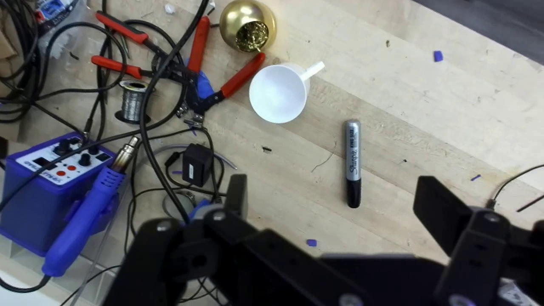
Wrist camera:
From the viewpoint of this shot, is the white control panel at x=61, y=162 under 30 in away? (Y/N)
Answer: Y
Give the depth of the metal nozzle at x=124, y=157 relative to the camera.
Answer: That's 19.1 in.
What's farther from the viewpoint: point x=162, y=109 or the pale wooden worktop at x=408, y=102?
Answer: The farther one is point x=162, y=109.
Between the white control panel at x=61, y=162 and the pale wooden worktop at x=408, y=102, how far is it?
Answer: ~21.1 in
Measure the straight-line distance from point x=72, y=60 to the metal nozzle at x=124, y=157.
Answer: ~7.4 in
